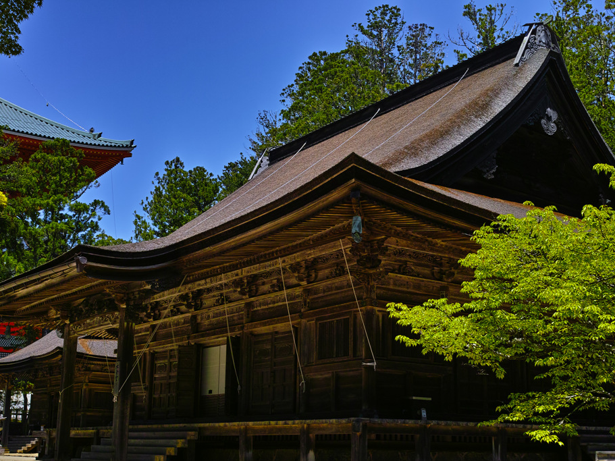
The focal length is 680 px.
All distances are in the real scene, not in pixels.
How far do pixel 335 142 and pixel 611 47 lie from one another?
42.3ft

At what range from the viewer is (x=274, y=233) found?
9.61 m

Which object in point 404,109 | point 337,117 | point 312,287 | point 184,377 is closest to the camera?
point 312,287

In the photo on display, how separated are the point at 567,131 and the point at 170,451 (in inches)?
404

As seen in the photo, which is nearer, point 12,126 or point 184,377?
point 184,377

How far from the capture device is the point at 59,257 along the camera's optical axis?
35.4 feet

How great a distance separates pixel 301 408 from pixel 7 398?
1881 centimetres

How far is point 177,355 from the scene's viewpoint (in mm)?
14150

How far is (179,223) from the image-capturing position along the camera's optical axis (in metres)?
32.0

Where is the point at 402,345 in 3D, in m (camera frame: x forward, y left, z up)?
(10.20, -1.42, -1.73)

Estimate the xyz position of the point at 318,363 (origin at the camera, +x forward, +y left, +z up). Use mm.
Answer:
(10574, -179, -2073)

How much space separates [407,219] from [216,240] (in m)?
2.98

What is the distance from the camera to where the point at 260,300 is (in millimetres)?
12208

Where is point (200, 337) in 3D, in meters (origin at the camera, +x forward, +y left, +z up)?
(13.64, 2.15, -2.16)

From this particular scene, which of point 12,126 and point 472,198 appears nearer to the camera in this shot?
point 472,198

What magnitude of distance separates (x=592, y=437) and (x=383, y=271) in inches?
192

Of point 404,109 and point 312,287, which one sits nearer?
point 312,287

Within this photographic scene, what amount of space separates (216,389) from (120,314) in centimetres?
262

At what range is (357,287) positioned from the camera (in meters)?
10.1

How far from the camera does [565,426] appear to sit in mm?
7782

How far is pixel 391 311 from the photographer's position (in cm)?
899

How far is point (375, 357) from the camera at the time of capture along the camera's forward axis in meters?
9.76

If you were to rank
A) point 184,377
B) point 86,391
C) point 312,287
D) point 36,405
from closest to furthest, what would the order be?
1. point 312,287
2. point 184,377
3. point 86,391
4. point 36,405
